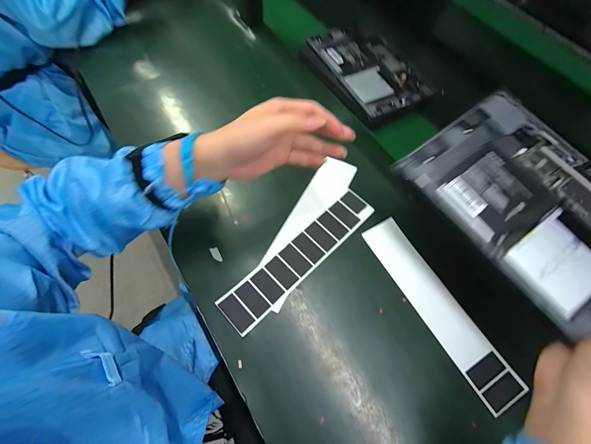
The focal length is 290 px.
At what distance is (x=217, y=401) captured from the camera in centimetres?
39.0

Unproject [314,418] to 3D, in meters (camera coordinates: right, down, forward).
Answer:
(0.022, 0.229, 0.335)

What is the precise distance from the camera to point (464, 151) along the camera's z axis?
1.072ft

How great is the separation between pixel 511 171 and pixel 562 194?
0.179 feet

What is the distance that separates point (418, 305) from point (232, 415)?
34.9 cm

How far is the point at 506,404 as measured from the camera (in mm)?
342

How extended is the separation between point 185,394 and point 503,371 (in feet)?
1.31

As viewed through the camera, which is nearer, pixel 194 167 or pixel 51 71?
pixel 194 167

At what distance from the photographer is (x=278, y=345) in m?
0.37

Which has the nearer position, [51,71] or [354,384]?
[354,384]

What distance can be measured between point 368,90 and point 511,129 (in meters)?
0.28

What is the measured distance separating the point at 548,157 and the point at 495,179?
0.227 ft

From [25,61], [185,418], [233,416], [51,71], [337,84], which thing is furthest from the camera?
[51,71]

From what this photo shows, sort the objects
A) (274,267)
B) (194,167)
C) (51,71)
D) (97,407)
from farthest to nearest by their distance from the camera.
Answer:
1. (51,71)
2. (274,267)
3. (194,167)
4. (97,407)

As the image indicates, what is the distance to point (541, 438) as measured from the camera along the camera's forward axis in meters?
0.23

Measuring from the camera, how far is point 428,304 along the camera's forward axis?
0.42 meters

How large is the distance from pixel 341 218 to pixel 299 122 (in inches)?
7.96

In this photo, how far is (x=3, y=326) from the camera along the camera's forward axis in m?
0.20

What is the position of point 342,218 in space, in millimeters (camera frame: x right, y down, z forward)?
(73, -6, 448)

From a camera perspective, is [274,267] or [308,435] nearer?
[308,435]

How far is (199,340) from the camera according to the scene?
51.2 cm

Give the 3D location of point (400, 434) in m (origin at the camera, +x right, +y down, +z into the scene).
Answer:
(0.122, 0.246, 0.331)

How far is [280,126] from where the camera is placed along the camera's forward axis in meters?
0.28
